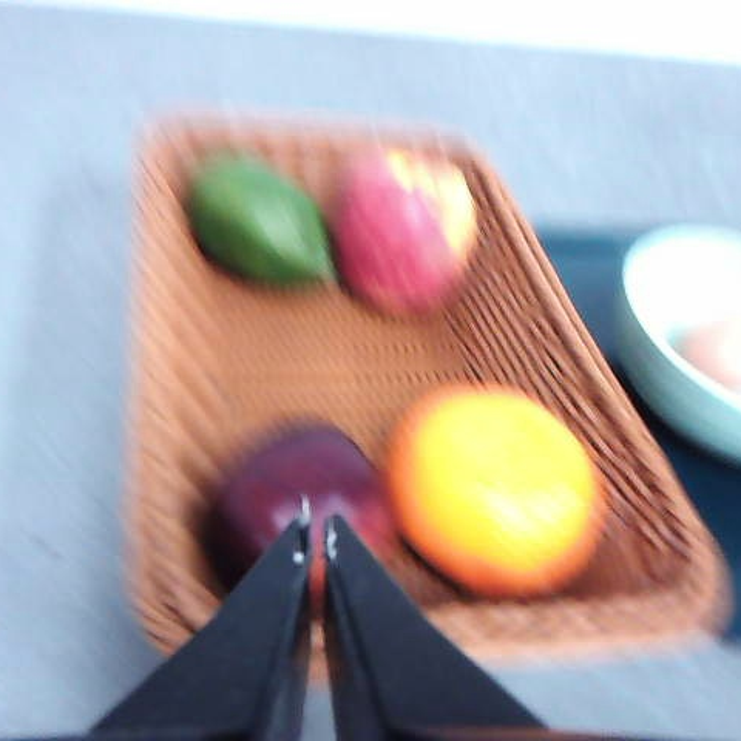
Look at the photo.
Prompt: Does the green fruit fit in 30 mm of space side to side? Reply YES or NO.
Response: NO

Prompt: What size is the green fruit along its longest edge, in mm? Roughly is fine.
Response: 87 mm

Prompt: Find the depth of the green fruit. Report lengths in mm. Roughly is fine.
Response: 348 mm

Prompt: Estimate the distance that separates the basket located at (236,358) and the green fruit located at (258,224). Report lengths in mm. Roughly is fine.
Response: 68 mm

